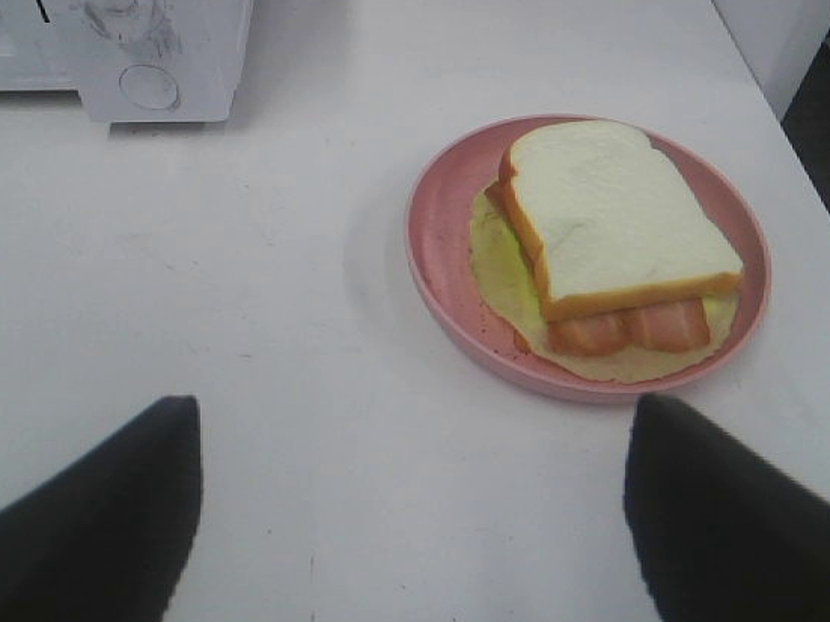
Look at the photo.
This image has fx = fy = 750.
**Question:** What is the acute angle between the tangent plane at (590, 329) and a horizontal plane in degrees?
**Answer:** 38

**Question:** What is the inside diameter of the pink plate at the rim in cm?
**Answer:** 19.7

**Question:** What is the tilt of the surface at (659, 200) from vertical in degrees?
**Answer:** 89

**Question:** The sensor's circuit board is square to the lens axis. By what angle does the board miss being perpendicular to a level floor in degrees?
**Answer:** 54

